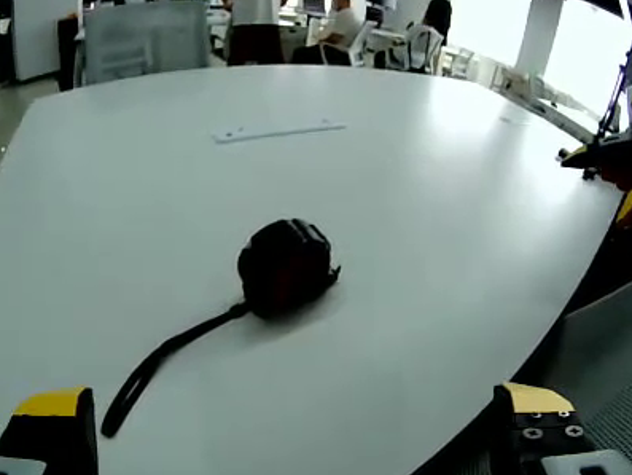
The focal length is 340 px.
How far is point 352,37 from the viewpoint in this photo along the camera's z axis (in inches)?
135.63

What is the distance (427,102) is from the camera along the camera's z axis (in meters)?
1.074

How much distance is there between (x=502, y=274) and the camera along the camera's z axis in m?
0.427

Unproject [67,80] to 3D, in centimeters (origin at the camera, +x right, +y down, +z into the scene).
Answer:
(-326.0, -203.4, 323.3)

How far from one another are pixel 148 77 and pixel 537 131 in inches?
59.29

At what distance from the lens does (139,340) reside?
0.276 metres

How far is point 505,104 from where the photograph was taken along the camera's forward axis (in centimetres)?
146.0

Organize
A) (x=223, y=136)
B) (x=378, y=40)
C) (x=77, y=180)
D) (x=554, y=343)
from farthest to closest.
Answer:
(x=378, y=40) > (x=223, y=136) > (x=77, y=180) > (x=554, y=343)

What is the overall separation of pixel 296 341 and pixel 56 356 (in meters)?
0.236

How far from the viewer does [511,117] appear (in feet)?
4.149

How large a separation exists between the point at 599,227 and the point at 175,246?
896mm

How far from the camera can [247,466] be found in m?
0.212

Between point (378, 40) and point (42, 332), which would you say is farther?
point (378, 40)

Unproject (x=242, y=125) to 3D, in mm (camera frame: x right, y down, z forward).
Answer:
(-150, -230, 662)

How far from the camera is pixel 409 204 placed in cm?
52.4

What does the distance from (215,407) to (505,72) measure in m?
5.786

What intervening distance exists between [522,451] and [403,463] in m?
0.210

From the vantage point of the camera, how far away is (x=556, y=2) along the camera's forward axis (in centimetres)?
333.4

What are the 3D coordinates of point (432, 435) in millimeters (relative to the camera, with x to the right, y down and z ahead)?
(101, 173, 248)

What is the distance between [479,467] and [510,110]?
1.606 metres

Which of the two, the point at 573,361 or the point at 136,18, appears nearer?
the point at 573,361

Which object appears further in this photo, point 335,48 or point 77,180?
point 335,48

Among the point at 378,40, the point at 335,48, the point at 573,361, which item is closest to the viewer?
the point at 573,361
